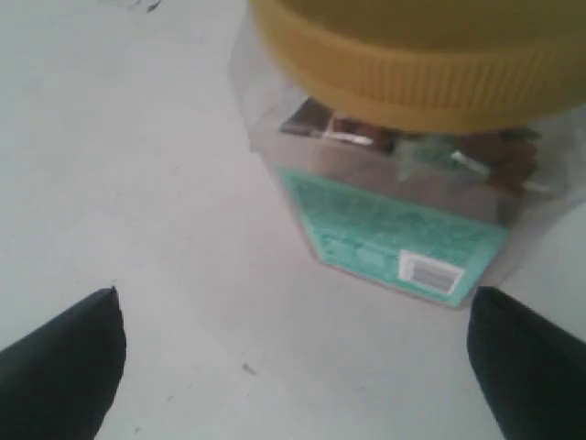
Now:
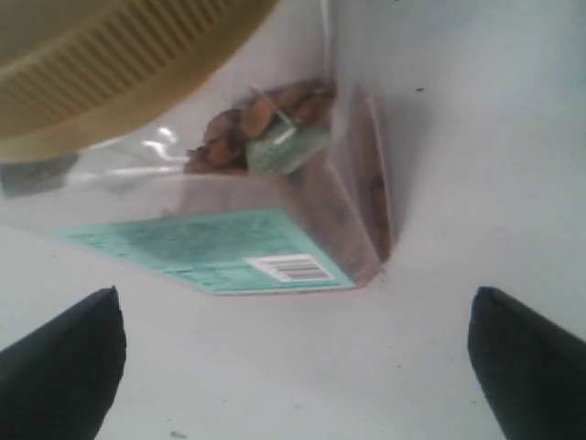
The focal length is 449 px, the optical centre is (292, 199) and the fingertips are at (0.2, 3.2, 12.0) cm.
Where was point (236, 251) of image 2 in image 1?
[406, 243]
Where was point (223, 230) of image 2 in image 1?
[426, 226]
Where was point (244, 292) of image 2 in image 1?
[349, 271]
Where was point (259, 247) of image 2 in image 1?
[432, 248]
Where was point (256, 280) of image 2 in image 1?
[378, 268]
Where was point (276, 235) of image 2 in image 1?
[464, 246]
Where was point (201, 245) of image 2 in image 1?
[386, 227]
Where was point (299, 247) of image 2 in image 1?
[467, 263]
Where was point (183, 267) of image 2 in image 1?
[338, 234]
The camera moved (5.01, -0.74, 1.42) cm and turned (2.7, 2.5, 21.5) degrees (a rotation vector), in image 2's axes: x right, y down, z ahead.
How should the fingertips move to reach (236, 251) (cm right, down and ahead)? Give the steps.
Same point in image 1: (406, 243)
Lens distortion: small
With the camera's turn undone = (406, 243) rotated by (-2.7, -2.5, -21.5) degrees = (398, 222)
Shift in x = 398 - 236 = 162 px
Pixels from centre = 398 - 292 = 106 px
Depth = (focal length × move right - pixels from centre × move ahead) / shift = (449 × 5.01 - 106 × 1.42) / 162 = (2249.49 - 150.52) / 162 = 2098.97 / 162 = 13.0 cm
Right of the camera = (x - centre x) × depth / focal length = (236 - 292) × 13.0 / 449 = -1.6 cm
Down from the camera = (y - centre y) × depth / focal length = (251 - 199) × 13.0 / 449 = 1.5 cm
From the fingertips = (right, down, depth) - fingertips = (-1.6, 1.5, 13.0) - (0.2, 3.2, 12.0) = (-1.8, -1.7, 1.0) cm
Between the fingers? no
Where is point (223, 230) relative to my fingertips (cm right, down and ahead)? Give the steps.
Same point in image 1: (426, 226)
Lens distortion: small
With the camera's turn undone = (426, 226) rotated by (-2.7, -2.5, -21.5) degrees = (410, 199)
Shift in x = 410 - 223 = 187 px
Pixels from centre = 410 - 292 = 118 px
Depth = (focal length × move right - pixels from centre × move ahead) / shift = (449 × 5.01 - 118 × 1.42) / 187 = (2249.49 - 167.56) / 187 = 2081.93 / 187 = 11.1 cm
Right of the camera = (x - centre x) × depth / focal length = (223 - 292) × 11.1 / 449 = -1.7 cm
Down from the camera = (y - centre y) × depth / focal length = (230 - 199) × 11.1 / 449 = 0.8 cm
From the fingertips = (right, down, depth) - fingertips = (-1.7, 0.8, 11.1) - (0.2, 3.2, 12.0) = (-1.9, -2.4, -0.9) cm
Between the fingers? no
